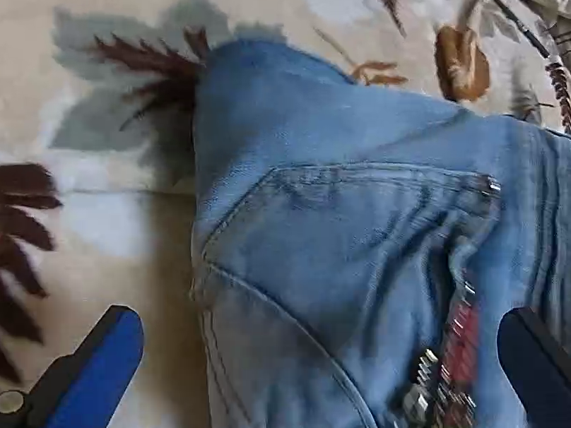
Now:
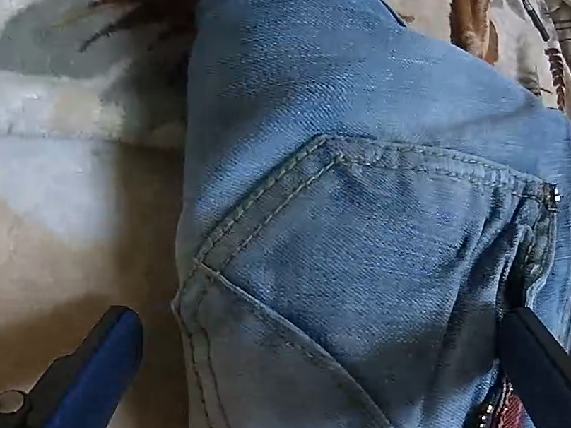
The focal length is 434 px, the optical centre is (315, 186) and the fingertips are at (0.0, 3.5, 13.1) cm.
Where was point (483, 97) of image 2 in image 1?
[410, 119]
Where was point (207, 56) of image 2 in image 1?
[204, 125]
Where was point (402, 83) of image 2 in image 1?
[333, 123]
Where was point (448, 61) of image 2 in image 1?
[374, 100]
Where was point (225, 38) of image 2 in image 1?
[213, 111]
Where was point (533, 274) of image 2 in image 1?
[458, 243]
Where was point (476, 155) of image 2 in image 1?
[401, 163]
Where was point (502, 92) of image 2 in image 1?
[431, 113]
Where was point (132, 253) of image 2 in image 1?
[172, 263]
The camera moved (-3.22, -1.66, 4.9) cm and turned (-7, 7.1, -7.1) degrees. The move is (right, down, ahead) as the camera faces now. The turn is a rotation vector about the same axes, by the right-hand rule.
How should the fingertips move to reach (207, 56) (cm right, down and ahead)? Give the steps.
In image 1: (204, 125)
Lens distortion: small
Without the rotation = (204, 125) rotated by (7, -7.1, 7.1) degrees = (153, 48)
Parallax in x = 153 - 207 = -54 px
Pixels from centre = 153 - 315 = -162 px
Depth = (focal length * move right - pixels from centre * move ahead) / parallax = (434 * (-3.22) - (-162) * 4.9) / (-54) = (-1397.48 - (-793.8)) / (-54) = -603.68 / (-54) = 11.2 cm
Right of the camera ≈ -3.0 cm
Down from the camera ≈ -3.5 cm
Offset = (right, down, depth) - fingertips = (-3.0, -3.5, 11.2) - (0.0, 3.5, 13.1) = (-3.0, -7.0, -1.9) cm
Would the fingertips close on that exact spot? no
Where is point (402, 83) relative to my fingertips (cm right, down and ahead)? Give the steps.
In image 1: (333, 123)
Lens distortion: small
Without the rotation = (333, 123) rotated by (7, -7.1, 7.1) degrees = (290, 67)
Parallax in x = 290 - 402 = -112 px
Pixels from centre = 290 - 315 = -25 px
Depth = (focal length * move right - pixels from centre * move ahead) / parallax = (434 * (-3.22) - (-25) * 4.9) / (-112) = (-1397.48 - (-122.5)) / (-112) = -1274.98 / (-112) = 11.4 cm
Right of the camera = (x - centre x) * depth / focal length = (402 - 315) * 11.4 / 434 = 2.3 cm
Down from the camera = (y - centre y) * depth / focal length = (83 - 186) * 11.4 / 434 = -2.7 cm
Offset = (right, down, depth) - fingertips = (2.3, -2.7, 11.4) - (0.0, 3.5, 13.1) = (2.3, -6.2, -1.7) cm
Would the fingertips close on that exact spot? no
